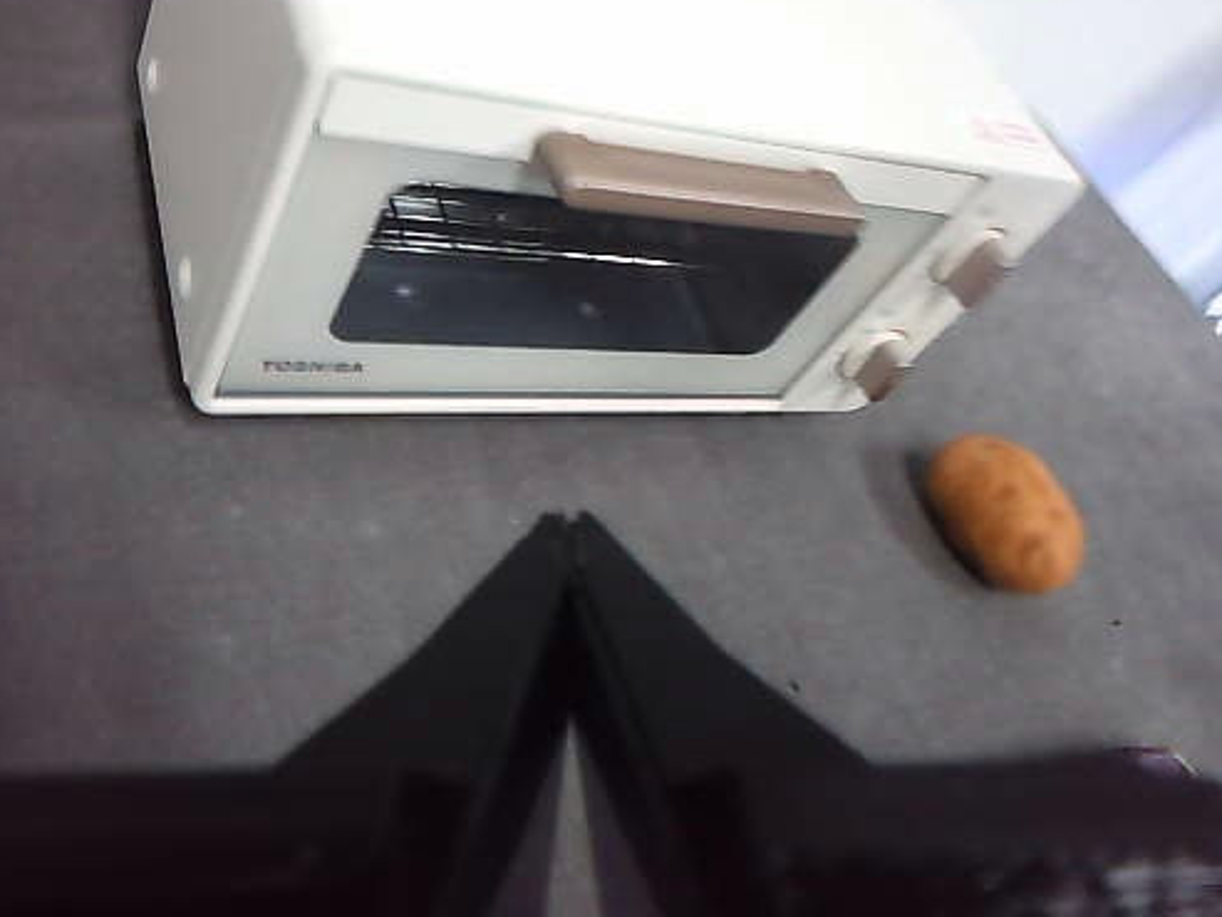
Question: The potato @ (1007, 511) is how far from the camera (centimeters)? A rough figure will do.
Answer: I'd say 58 centimeters.

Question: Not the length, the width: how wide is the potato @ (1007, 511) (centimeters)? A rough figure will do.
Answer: About 7 centimeters across.

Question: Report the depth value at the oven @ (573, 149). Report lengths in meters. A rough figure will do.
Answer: Close to 0.37 meters.

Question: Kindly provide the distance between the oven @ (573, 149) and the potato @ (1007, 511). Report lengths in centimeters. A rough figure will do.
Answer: Roughly 35 centimeters in a straight line.

